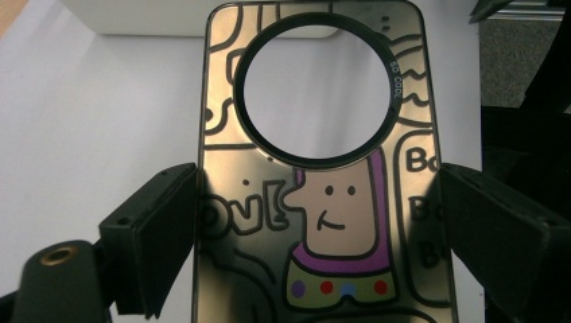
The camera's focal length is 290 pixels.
> Using depth, how far is the spot at (392,252) from the spot at (140,120)?
1. 14.6 inches
2. 9.6 inches
2
> Order the spot at (511,217) and the spot at (117,90) by distance to the camera: which is closest?
1. the spot at (117,90)
2. the spot at (511,217)
2
> Between the spot at (276,109) and the spot at (333,18), which is nearer the lens?
1. the spot at (276,109)
2. the spot at (333,18)
2
> How far away from the viewer does the spot at (275,159) sit?
1. 3.4 inches
2. 2.0 inches
1
